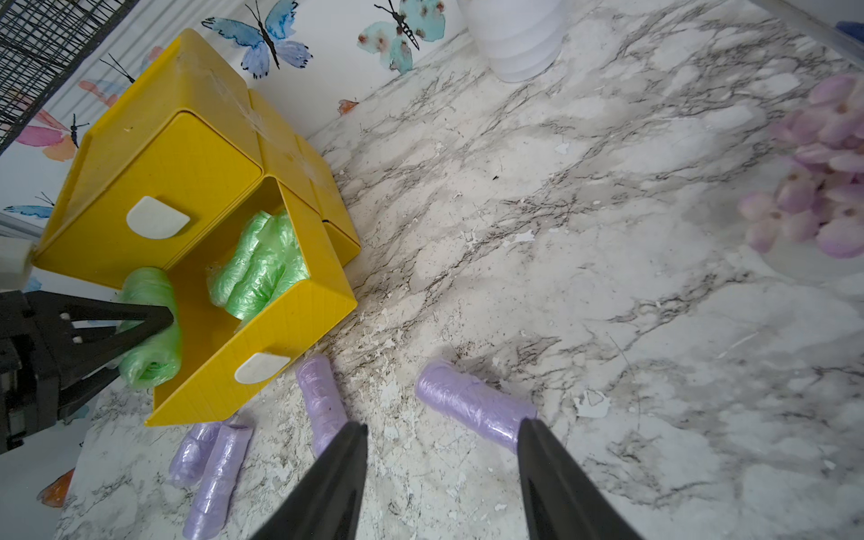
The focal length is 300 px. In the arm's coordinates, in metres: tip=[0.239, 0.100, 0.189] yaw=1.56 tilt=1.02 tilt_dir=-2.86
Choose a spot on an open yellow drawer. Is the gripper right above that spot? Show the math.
Open yellow drawer: pixel (299, 308)
Going straight down, the gripper lands at: (533, 441)
Error right in the picture ≈ -0.152 m
Error up in the picture ≈ 0.087 m
Picture right, in the arm's axes = (cos(yaw), sin(yaw)) = (cos(1.56), sin(1.56)) = (0.011, 1.000)
Picture up, in the arm's axes = (-sin(yaw), cos(yaw)) = (-1.000, 0.011)
Move = error right × picture right + error up × picture up = -0.152 × (0.011, 1.000) + 0.087 × (-1.000, 0.011) = (-0.089, -0.151) m
New position = tip + move = (0.239, 0.100) + (-0.089, -0.151) = (0.150, -0.051) m
Length of the move = √((-0.089)² + (-0.151)²) = 0.175 m
Lined up (within 0.02 m)? 0.175 ≥ 0.02, so no
